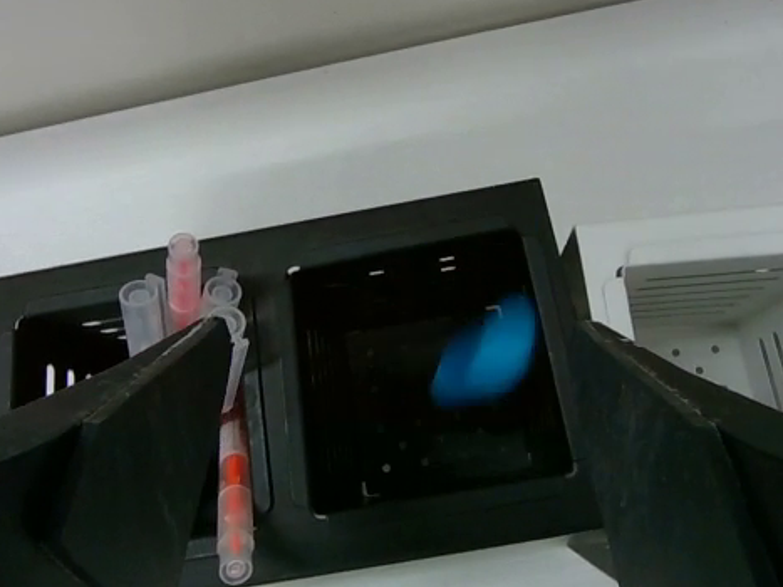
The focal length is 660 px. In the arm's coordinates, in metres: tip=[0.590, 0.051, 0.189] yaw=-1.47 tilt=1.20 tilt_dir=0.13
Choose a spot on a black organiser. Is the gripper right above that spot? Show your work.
Black organiser: at (275, 379)
Spot straight below the gripper: (428, 410)
Gap right in the image ≈ -0.041 m
Gap up in the image ≈ -0.003 m
Image right, in the arm's axes = (cos(yaw), sin(yaw)) = (cos(-1.47), sin(-1.47)) = (0.101, -0.995)
Image up, in the arm's axes = (-sin(yaw), cos(yaw)) = (0.995, 0.101)
Move = gap right × image right + gap up × image up = -0.041 × (0.101, -0.995) + (-0.003) × (0.995, 0.101) = (-0.007, 0.040) m
Target = tip + move = (0.590, 0.051) + (-0.007, 0.040) = (0.583, 0.091) m
Distance to move = √((-0.007)² + 0.040²) = 0.041 m
Lined up (within 0.02 m)? 0.041 ≥ 0.02, so no
